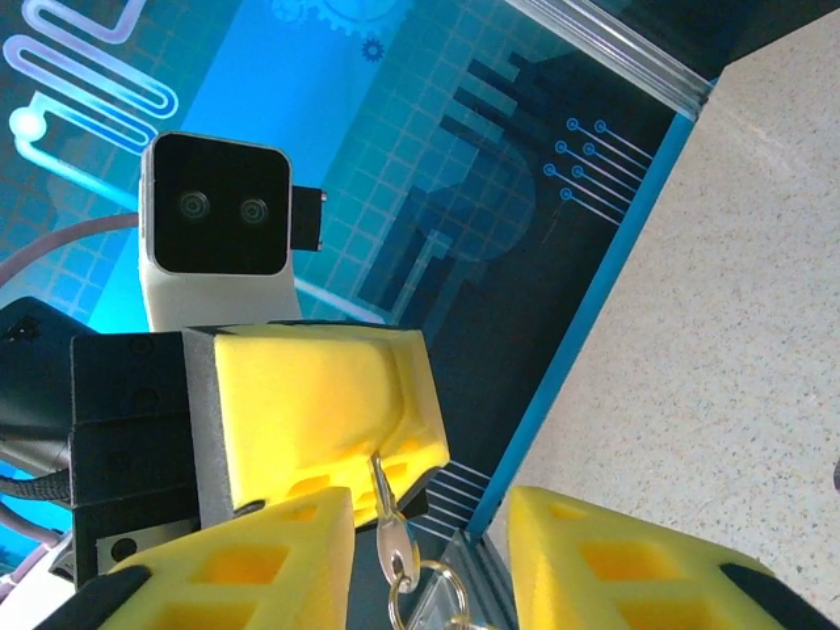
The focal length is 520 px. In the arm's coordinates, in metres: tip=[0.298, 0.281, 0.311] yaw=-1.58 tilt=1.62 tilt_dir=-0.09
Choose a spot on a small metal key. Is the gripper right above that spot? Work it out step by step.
Small metal key: at (391, 523)
Going straight down, the gripper lands at: (429, 511)
Offset right in the picture ≈ -0.008 m
Offset up in the picture ≈ 0.002 m
Picture right, in the arm's axes = (cos(yaw), sin(yaw)) = (cos(-1.58), sin(-1.58)) = (-0.009, -1.000)
Picture up, in the arm's axes = (-sin(yaw), cos(yaw)) = (1.000, -0.009)
Move = offset right * picture right + offset up * picture up = -0.008 * (-0.009, -1.000) + 0.002 * (1.000, -0.009) = (0.002, 0.008) m
Goal = tip + move = (0.298, 0.281) + (0.002, 0.008) = (0.300, 0.289) m
Distance to move = sqrt(0.002^2 + 0.008^2) = 0.008 m
Lined up (within 0.02 m)? 0.008 < 0.02, so yes
